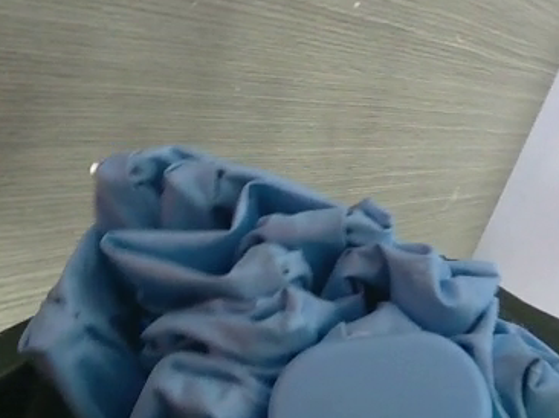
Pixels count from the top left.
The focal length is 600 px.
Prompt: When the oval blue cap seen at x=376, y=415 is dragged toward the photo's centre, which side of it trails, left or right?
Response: Right.

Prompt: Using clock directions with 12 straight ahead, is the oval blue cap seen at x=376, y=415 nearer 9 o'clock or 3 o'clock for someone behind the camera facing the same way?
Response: 3 o'clock.

